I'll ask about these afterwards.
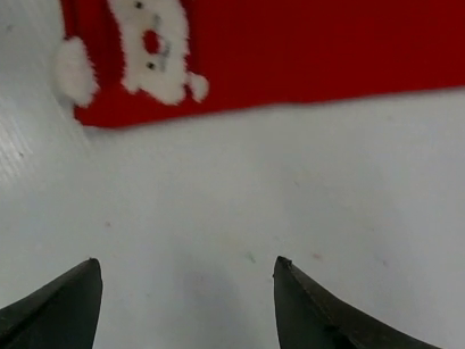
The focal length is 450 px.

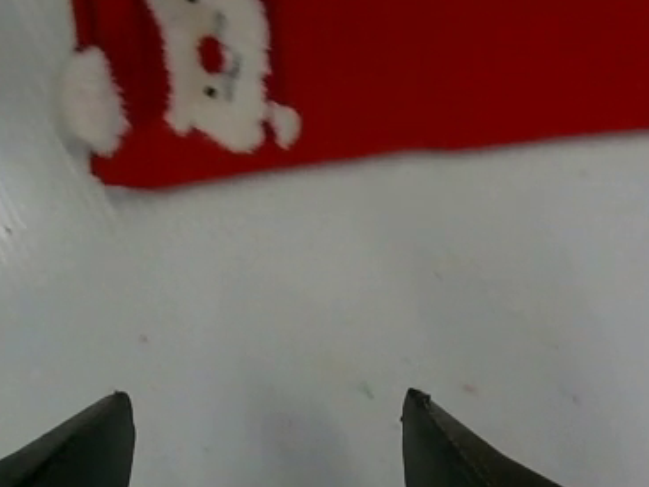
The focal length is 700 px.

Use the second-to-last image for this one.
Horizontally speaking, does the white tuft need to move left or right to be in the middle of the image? right
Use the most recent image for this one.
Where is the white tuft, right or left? left
